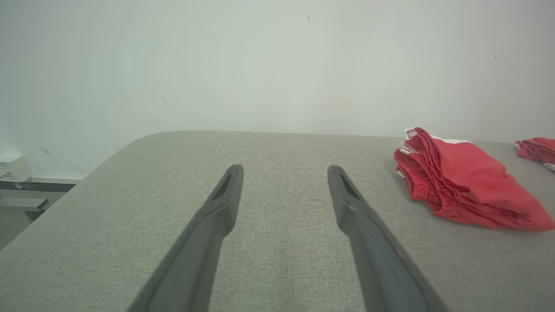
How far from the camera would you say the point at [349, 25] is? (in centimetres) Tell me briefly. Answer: About 53.6 centimetres from the camera.
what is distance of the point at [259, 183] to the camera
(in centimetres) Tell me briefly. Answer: 30.5 centimetres from the camera.
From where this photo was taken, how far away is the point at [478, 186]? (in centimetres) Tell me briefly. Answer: 24.1 centimetres from the camera.
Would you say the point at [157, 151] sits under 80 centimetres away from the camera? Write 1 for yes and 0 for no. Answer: 1
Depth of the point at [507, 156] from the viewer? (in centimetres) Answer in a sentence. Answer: It's roughly 43.4 centimetres from the lens.
